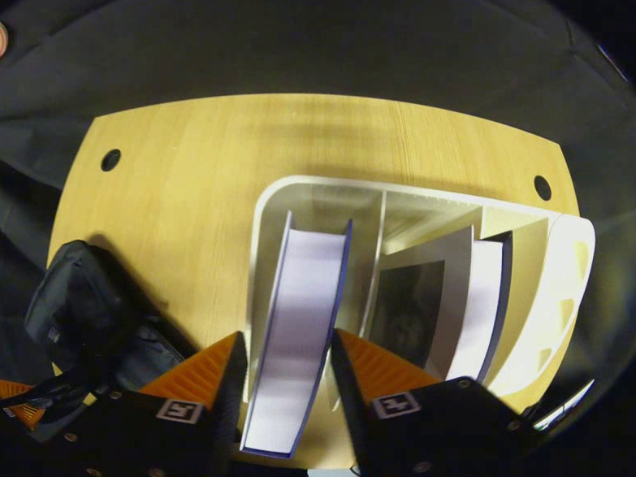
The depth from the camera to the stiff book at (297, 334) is 134 mm.
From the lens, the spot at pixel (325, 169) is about 376 mm away.
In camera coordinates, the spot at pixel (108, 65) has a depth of 210 mm.
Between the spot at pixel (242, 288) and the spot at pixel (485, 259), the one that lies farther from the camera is the spot at pixel (242, 288).
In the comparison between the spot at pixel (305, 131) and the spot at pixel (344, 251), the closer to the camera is the spot at pixel (344, 251).
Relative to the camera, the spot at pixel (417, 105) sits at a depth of 388 mm.
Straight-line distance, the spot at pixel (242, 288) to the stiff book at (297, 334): 238 mm.
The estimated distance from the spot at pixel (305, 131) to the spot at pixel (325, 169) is 82 mm.
